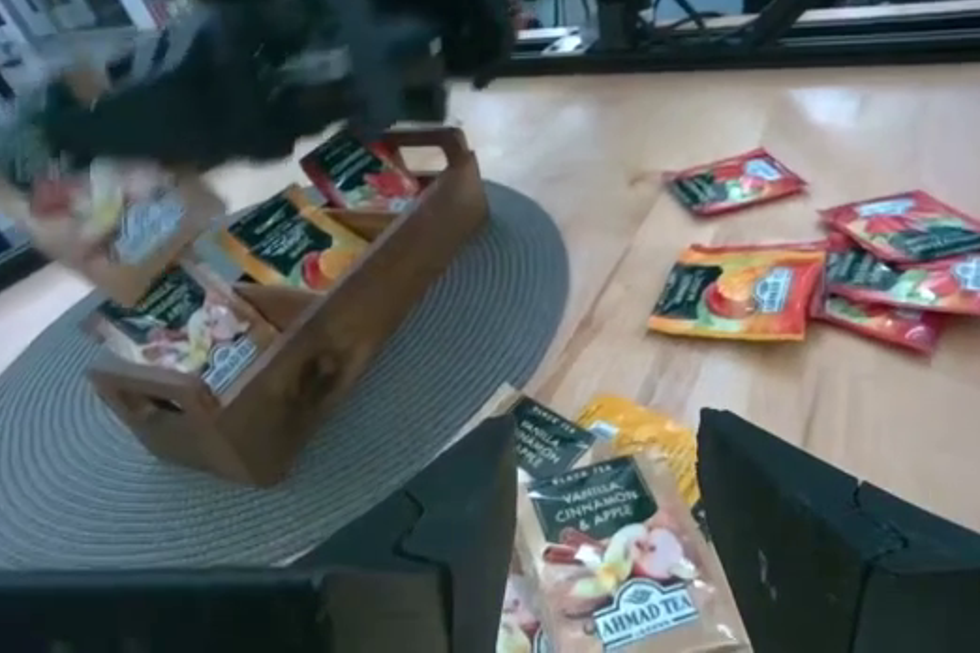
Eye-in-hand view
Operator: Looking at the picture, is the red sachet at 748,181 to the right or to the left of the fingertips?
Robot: Right.
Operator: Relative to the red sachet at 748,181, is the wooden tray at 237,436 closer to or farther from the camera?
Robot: Closer.
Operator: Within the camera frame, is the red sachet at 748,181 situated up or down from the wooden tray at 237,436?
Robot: Up.
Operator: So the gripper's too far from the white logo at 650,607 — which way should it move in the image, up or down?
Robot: Down.
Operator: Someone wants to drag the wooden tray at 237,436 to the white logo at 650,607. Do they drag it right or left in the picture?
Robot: Right.
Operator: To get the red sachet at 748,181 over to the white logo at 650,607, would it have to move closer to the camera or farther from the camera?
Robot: Closer.
